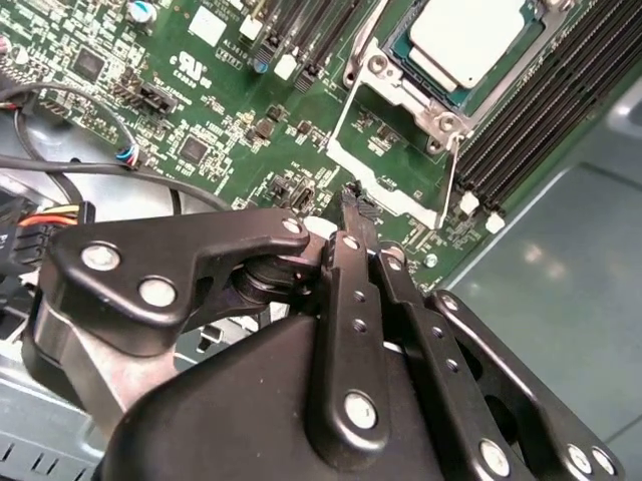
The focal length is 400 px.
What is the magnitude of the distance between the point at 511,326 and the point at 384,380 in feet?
0.470

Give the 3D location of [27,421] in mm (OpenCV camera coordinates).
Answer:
(-122, 76, 164)

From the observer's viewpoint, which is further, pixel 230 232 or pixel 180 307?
pixel 230 232

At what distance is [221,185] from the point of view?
0.210 metres

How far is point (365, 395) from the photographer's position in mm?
66

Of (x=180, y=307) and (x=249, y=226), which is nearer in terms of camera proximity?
(x=180, y=307)

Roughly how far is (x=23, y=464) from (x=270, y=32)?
0.718 ft

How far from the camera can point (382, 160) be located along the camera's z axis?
0.211m

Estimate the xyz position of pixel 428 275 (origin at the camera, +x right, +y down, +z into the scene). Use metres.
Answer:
(0.067, 0.023, 0.244)

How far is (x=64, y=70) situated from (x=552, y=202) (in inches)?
9.81

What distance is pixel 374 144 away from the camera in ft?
0.678

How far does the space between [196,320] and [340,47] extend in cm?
14.5

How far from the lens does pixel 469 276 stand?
233 millimetres

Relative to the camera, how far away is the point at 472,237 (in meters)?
0.235

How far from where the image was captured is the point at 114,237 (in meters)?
0.075

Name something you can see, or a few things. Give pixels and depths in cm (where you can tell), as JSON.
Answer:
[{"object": "green circuit board", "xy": [202, 111], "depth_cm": 19.3}, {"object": "thin bent wire locking lever", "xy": [388, 198]}, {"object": "thin silvery cpu cover", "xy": [426, 109], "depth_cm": 19.3}]

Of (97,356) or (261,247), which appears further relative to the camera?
(261,247)

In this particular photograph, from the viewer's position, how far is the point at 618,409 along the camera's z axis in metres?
0.135
